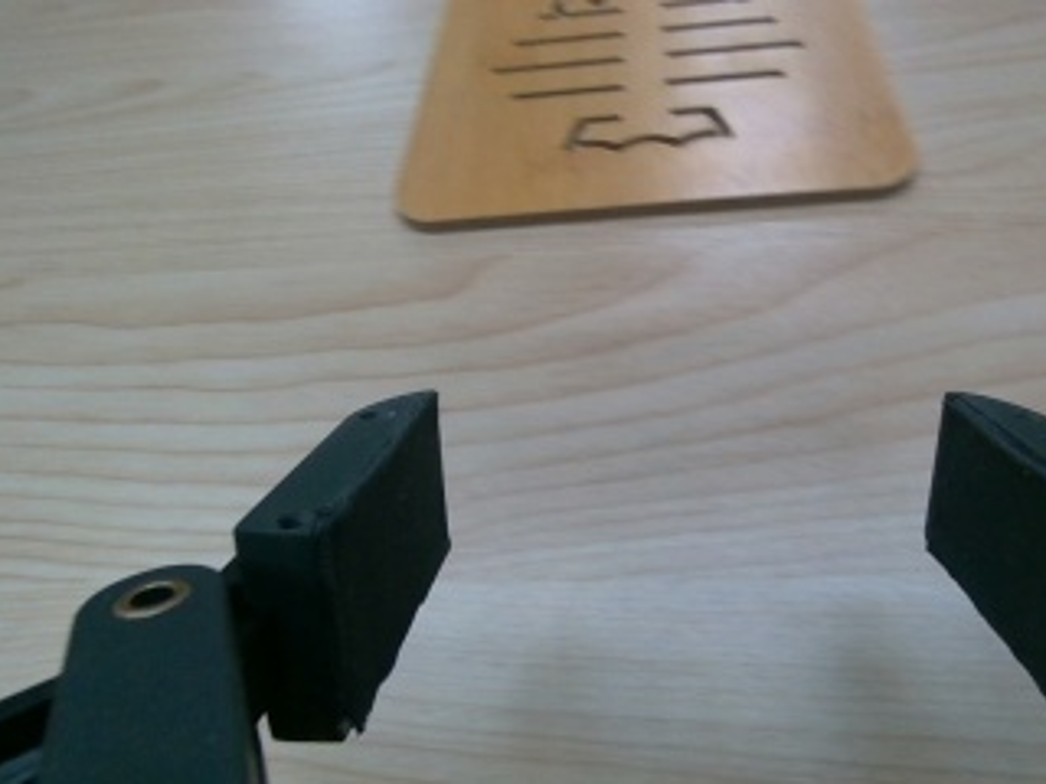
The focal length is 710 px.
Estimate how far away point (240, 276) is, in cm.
18.8
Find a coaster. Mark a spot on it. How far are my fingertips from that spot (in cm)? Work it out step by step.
Where the fingertips would meet: pixel (685, 433), depth ≈ 11.2 cm
Coaster: pixel (612, 106), depth ≈ 20.8 cm
Ahead = object depth - fingertip depth = 20.8 - 11.2 = 9.6 cm
Right of the fingertips ≈ -1.4 cm
Down from the fingertips ≈ -9.0 cm
Straight-line distance = sqrt(ahead^2 + right^2 + down^2) = sqrt(9.6^2 + (-1.4)^2 + (-9.0)^2) = 13.2 cm
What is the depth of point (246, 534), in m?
0.07
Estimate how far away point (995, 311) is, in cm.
15.8
